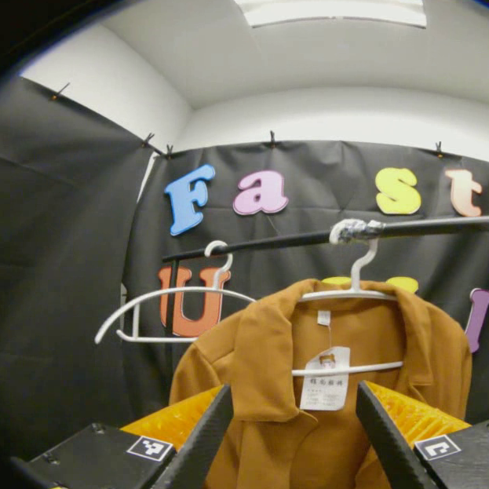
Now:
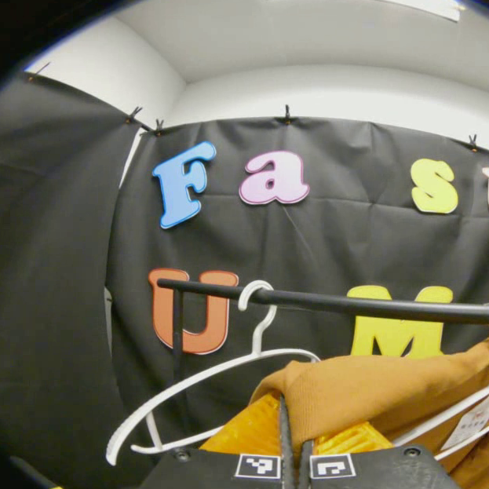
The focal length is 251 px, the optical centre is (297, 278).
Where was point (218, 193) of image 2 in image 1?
[216, 206]
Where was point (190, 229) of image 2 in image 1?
[193, 236]
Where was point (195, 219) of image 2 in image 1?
[197, 227]
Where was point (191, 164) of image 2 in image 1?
[196, 183]
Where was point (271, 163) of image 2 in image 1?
[258, 181]
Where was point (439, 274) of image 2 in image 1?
[405, 266]
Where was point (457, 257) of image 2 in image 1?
[423, 251]
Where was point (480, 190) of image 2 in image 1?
[445, 191]
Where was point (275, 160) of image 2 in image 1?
[262, 178]
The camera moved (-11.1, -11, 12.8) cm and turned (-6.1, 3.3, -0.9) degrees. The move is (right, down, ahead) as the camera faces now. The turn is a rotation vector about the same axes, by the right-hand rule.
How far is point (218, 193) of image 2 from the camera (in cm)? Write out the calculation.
Same point in image 1: (216, 206)
Lens distortion: too large to triangulate
Depth ≈ 70.8 cm
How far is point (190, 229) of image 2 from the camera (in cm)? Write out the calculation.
Same point in image 1: (193, 236)
Lens distortion: too large to triangulate
Depth ≈ 70.5 cm
